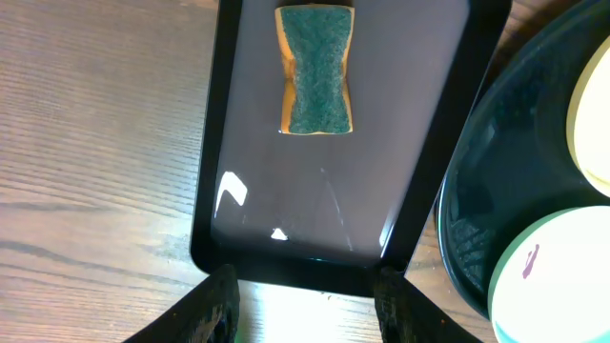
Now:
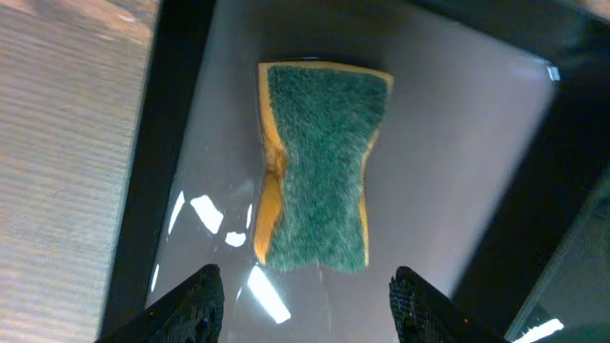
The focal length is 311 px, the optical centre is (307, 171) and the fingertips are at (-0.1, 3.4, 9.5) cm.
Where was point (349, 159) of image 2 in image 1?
[332, 60]
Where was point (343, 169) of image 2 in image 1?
[329, 66]
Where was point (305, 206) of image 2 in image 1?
[309, 93]
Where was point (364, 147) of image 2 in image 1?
[340, 51]
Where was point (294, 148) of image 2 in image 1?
[298, 54]
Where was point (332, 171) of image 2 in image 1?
[323, 69]
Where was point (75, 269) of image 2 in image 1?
[173, 157]
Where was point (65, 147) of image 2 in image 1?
[163, 76]
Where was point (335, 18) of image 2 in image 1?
out of view
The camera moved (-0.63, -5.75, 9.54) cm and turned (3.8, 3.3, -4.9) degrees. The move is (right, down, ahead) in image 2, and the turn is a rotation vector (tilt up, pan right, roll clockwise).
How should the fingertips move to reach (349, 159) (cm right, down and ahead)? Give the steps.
In image 1: (332, 60)
Lens distortion: small
With the camera's turn undone = (332, 60) rotated by (-3.8, -3.3, 4.9) degrees = (322, 85)
Parallax in y = 85 - 159 = -74 px
Pixels from centre = 85 - 171 = -86 px
Depth = (focal length * move down - pixels from centre * move ahead) / parallax = (311 * (-5.75) - (-86) * 9.54) / (-74) = (-1788.25 - (-820.44)) / (-74) = -967.81 / (-74) = 13.1 cm
Right of the camera = (x - centre x) * depth / focal length = (349 - 307) * 13.1 / 311 = 1.8 cm
Down from the camera = (y - centre y) * depth / focal length = (159 - 171) * 13.1 / 311 = -0.5 cm
From the fingertips = (right, down, depth) - fingertips = (1.8, -0.5, 13.1) - (-0.1, 3.4, 9.5) = (1.9, -3.9, 3.6) cm
Would closing now pinch that exact spot? no
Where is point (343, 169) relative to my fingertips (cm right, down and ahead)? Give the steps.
In image 1: (329, 66)
Lens distortion: small
With the camera's turn undone = (329, 66) rotated by (-3.8, -3.3, 4.9) degrees = (319, 90)
Parallax in y = 90 - 169 = -79 px
Pixels from centre = 90 - 171 = -81 px
Depth = (focal length * move down - pixels from centre * move ahead) / parallax = (311 * (-5.75) - (-81) * 9.54) / (-79) = (-1788.25 - (-772.74)) / (-79) = -1015.51 / (-79) = 12.9 cm
Right of the camera = (x - centre x) * depth / focal length = (343 - 307) * 12.9 / 311 = 1.5 cm
Down from the camera = (y - centre y) * depth / focal length = (169 - 171) * 12.9 / 311 = -0.1 cm
From the fingertips = (right, down, depth) - fingertips = (1.5, -0.1, 12.9) - (-0.1, 3.4, 9.5) = (1.6, -3.5, 3.4) cm
Would closing now pinch that exact spot? no
